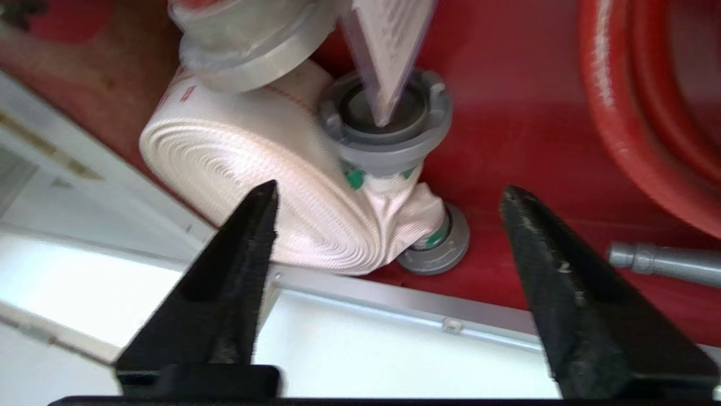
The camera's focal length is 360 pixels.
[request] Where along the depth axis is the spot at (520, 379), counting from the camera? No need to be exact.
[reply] 35cm.
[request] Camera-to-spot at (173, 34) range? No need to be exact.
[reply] 36cm.
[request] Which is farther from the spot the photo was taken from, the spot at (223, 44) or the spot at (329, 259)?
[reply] The spot at (329, 259).
